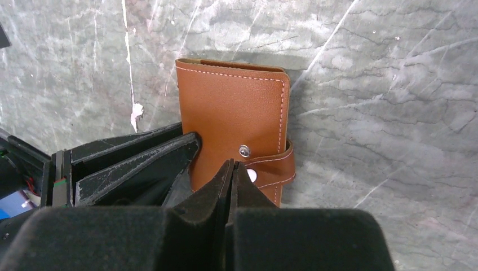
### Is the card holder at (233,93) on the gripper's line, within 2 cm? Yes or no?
No

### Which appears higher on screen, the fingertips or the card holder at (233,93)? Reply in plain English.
In the picture, the card holder at (233,93) appears higher than the fingertips.

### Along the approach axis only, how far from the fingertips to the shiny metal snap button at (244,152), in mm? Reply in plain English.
Along the gripper's pointing direction, the shiny metal snap button at (244,152) lies ahead of the fingertips by 10 mm.

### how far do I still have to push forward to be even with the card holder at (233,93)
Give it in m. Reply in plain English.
The approach-axis offset between the TCP and the card holder at (233,93) is 0.028 m.

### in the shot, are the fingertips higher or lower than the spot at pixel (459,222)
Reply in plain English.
The fingertips are higher in the shot.

